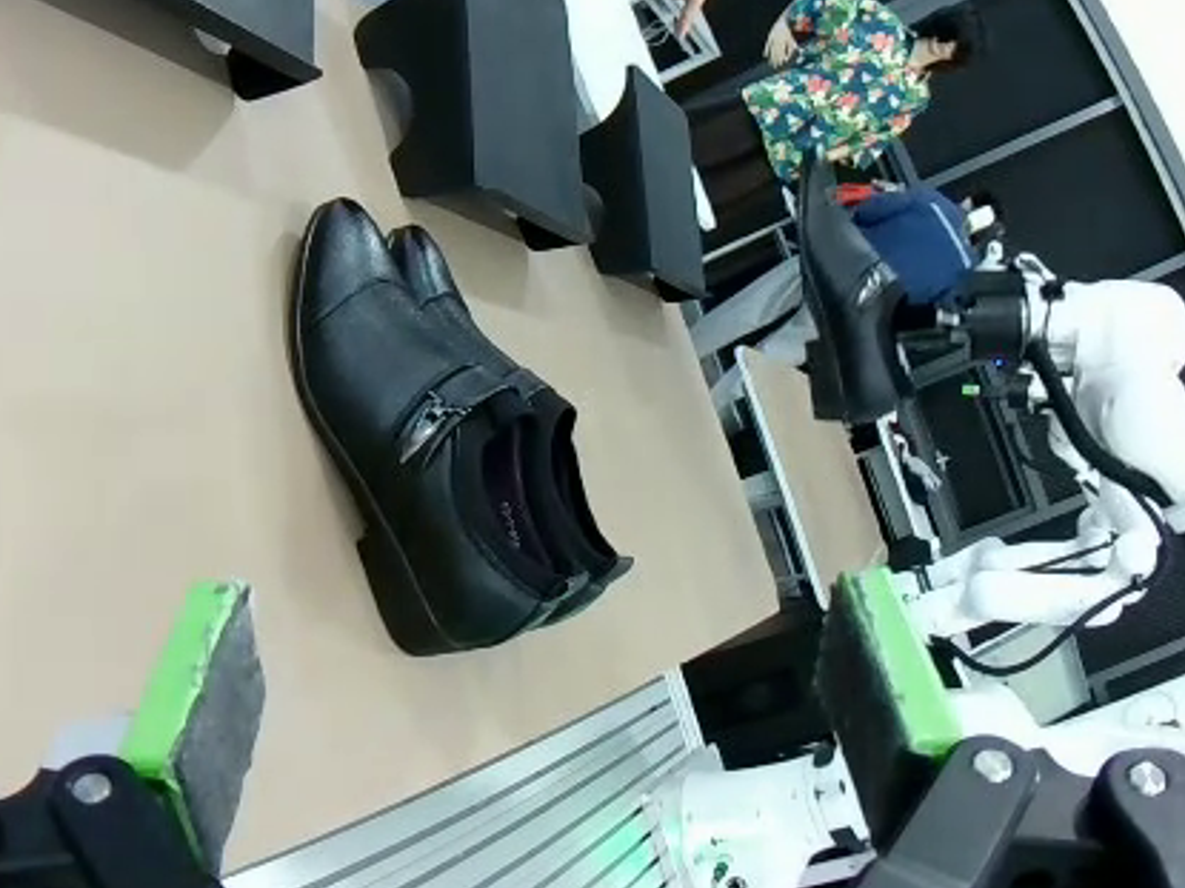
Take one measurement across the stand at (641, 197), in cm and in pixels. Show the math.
Physical size ≈ 25.6 cm
Opposite edges: (629, 70), (651, 286)
Apparent size = √((651 − 629)² + (286 − 70)²) = 217 px
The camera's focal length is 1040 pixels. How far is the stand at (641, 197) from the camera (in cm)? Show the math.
Distance from the camera = focal length × physical size / apparent size = 1040 × 25.6 / 217 = 122.7 cm
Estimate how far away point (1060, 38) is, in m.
4.153
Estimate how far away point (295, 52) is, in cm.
54.6
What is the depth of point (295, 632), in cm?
46.7
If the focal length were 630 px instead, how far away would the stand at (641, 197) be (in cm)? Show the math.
Distance from the camera = focal length × physical size / apparent size = 630 × 25.6 / 217 = 74.3 cm
